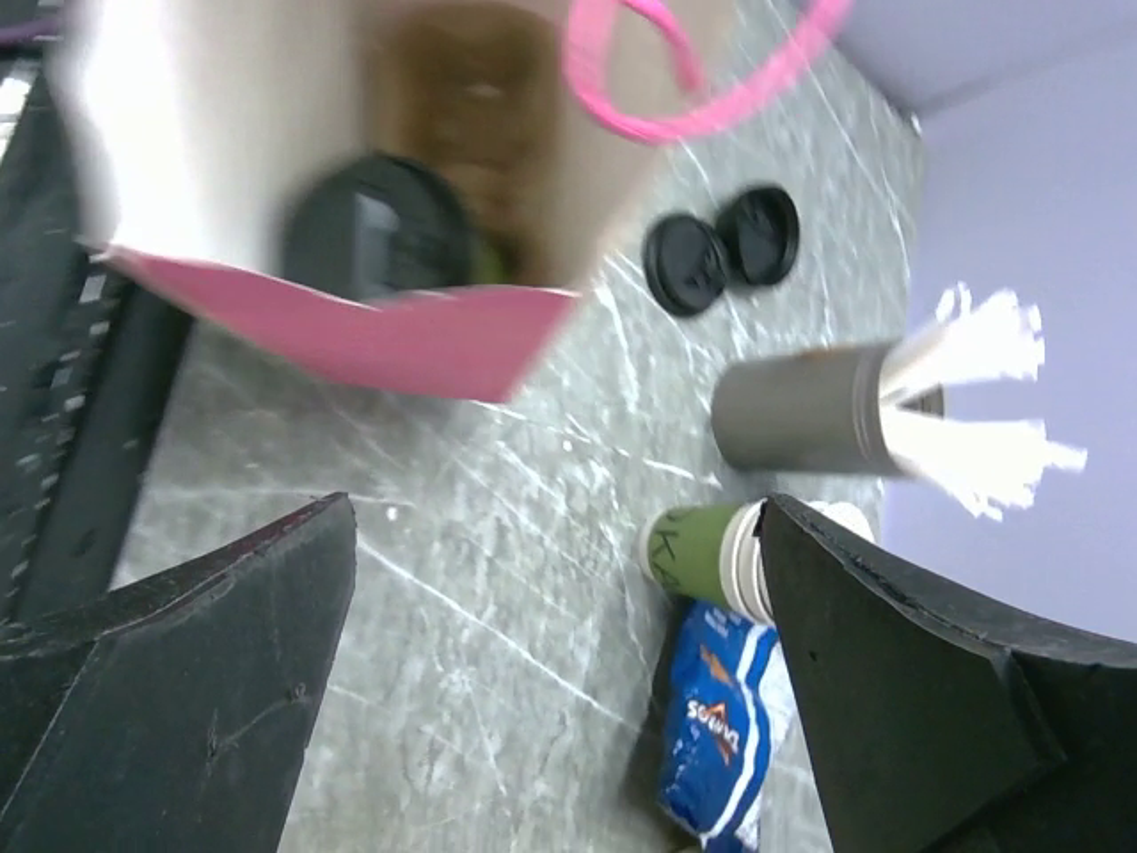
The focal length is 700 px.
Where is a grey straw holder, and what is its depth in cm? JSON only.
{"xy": [795, 413], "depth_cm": 55.3}
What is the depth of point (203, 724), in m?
0.09
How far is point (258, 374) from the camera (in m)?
0.39
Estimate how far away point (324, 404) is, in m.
0.41
